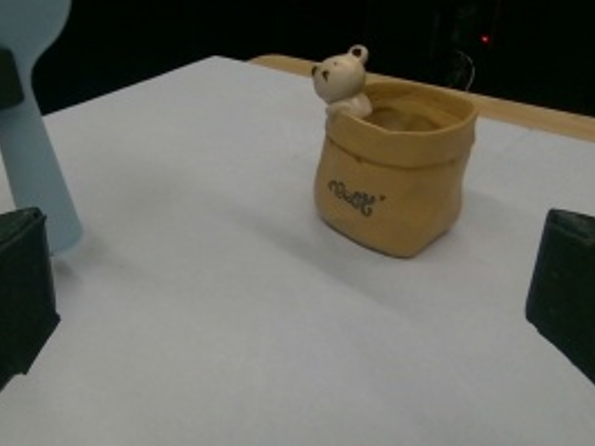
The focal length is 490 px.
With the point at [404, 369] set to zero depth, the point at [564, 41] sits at 133 cm.
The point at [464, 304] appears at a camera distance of 25 cm.
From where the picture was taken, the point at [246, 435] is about 19 cm away.
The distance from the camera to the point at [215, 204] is 33 cm.
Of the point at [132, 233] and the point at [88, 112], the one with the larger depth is the point at [88, 112].
